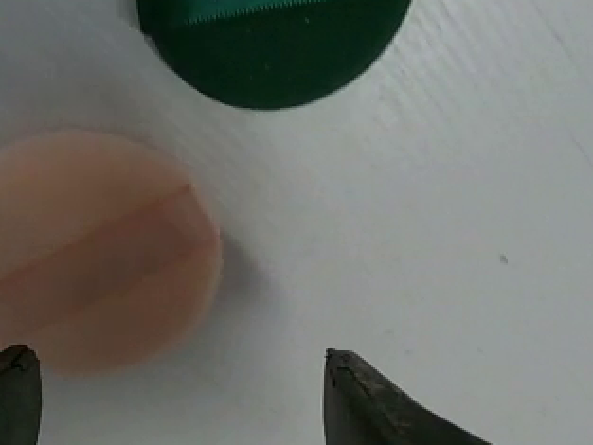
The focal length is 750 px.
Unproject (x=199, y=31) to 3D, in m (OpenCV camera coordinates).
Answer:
(-0.018, -0.035, 0.139)

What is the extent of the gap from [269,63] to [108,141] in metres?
0.04

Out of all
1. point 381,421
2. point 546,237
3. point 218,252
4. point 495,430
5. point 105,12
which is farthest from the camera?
point 495,430

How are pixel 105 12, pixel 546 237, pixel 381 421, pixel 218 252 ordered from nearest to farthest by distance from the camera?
pixel 381 421, pixel 105 12, pixel 218 252, pixel 546 237

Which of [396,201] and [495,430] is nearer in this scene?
[396,201]

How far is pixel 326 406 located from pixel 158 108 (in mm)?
68

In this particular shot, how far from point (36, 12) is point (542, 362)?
157 mm

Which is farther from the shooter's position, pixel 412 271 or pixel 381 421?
pixel 412 271

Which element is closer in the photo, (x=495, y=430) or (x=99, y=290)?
(x=99, y=290)

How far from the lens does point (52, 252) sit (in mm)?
151

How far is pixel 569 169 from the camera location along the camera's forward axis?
0.18 metres

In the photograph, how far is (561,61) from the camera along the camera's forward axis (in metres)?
0.17

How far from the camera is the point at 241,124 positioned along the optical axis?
0.16 m

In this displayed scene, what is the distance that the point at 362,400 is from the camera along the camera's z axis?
11.2cm

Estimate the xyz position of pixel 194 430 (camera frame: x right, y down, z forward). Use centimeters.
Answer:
(-2.7, 5.5, 19.0)

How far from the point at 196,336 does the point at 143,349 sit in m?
0.01

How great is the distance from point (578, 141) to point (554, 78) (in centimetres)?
1.8

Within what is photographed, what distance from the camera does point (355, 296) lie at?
0.18 m

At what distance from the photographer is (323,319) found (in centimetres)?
18.5

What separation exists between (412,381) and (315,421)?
0.03 m

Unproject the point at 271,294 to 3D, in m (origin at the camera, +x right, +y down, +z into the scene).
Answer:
(-0.006, 0.017, 0.178)

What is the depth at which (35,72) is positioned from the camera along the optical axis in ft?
0.46

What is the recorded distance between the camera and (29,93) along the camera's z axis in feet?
0.47
